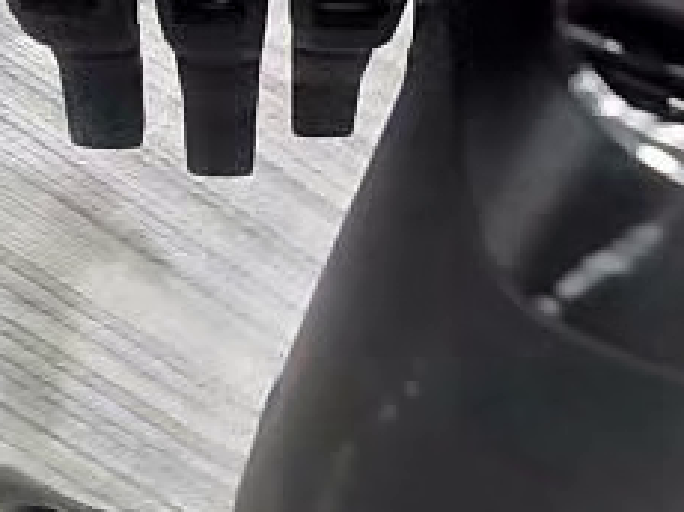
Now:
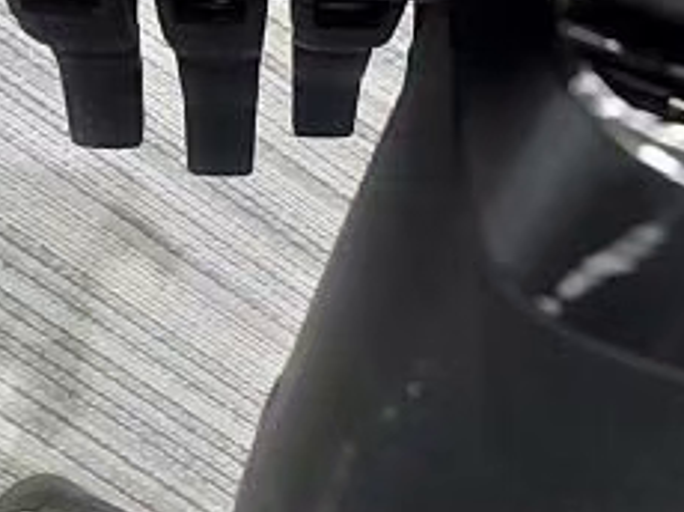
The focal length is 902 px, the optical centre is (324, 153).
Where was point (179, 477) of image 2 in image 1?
[138, 469]
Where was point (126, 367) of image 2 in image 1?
[75, 358]
